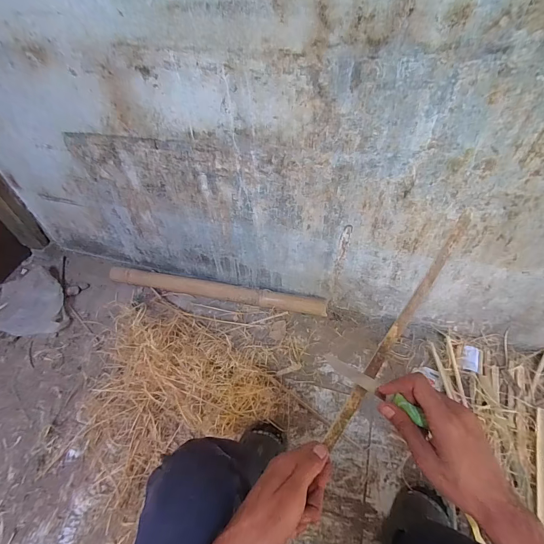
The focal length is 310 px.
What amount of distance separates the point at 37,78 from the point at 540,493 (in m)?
1.657

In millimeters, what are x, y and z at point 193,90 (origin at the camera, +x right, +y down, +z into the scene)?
(-182, -420, 718)

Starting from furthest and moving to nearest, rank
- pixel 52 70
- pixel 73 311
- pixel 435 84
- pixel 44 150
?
pixel 73 311
pixel 44 150
pixel 52 70
pixel 435 84

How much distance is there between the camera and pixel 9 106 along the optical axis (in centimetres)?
91.4

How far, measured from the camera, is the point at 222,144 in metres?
0.803

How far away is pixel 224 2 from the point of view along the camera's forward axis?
574 millimetres

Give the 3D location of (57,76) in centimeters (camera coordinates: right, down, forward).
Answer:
(-54.5, -49.6, 78.8)

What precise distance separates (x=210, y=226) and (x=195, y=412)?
1.902 ft

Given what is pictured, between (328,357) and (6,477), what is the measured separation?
3.366 ft

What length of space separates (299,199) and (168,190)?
16.64 inches

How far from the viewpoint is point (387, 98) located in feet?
2.018

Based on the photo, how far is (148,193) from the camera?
39.99 inches

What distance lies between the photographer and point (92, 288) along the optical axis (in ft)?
4.252

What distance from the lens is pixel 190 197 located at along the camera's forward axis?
0.975 m

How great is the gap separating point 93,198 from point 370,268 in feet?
3.258

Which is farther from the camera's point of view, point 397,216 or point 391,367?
point 391,367

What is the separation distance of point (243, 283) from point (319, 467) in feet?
3.083

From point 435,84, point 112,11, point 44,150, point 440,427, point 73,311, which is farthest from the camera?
point 73,311

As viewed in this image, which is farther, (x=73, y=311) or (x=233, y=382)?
(x=73, y=311)

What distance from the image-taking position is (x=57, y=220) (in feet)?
4.344

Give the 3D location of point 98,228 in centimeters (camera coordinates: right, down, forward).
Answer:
(-71.4, -17.9, 127.6)

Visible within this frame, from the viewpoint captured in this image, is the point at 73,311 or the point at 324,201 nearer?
the point at 324,201

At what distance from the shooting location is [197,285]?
1256 millimetres
